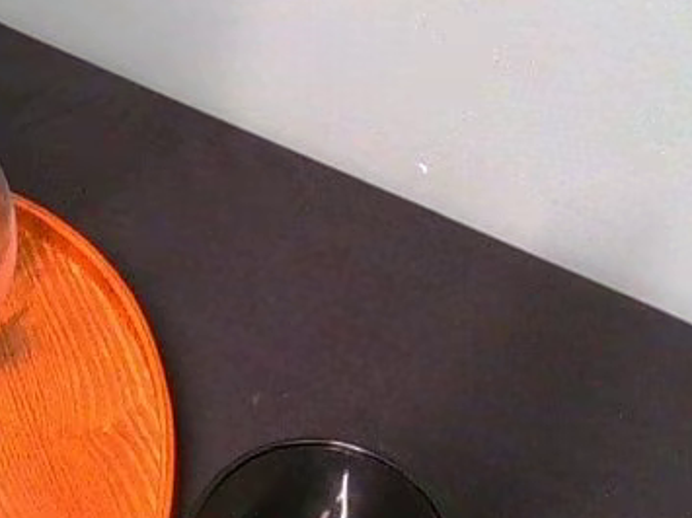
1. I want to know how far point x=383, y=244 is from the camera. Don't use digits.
fourteen inches
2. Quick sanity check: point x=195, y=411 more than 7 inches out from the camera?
yes
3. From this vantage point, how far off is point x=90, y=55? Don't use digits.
eighteen inches
